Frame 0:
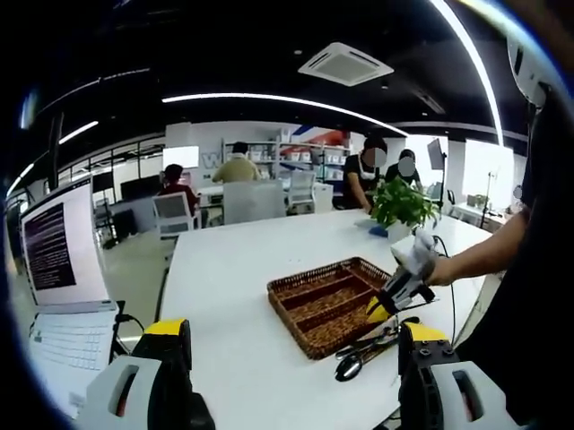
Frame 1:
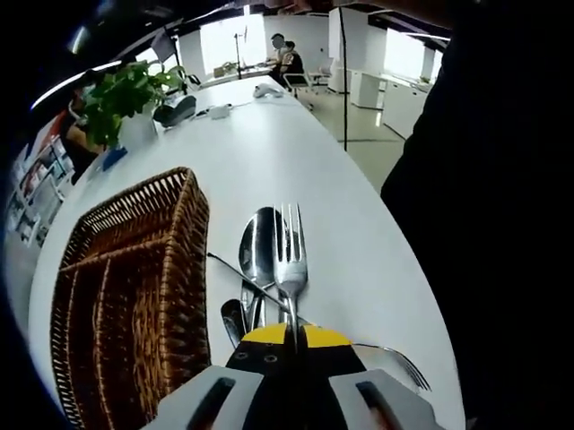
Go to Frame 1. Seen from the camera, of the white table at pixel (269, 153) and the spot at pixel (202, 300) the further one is the white table at pixel (269, 153).
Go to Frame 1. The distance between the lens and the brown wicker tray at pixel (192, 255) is 0.14 meters.
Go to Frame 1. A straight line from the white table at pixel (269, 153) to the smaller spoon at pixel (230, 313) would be 0.24 meters long.
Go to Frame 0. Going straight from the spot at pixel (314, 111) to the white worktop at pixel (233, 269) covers 5.31 meters.
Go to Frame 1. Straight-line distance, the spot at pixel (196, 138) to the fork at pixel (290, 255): 0.38 meters.
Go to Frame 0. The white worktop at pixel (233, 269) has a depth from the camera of 0.66 meters.
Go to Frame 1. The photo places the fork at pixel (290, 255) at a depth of 0.15 meters.
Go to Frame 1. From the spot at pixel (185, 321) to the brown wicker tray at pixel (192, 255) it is 0.06 meters.
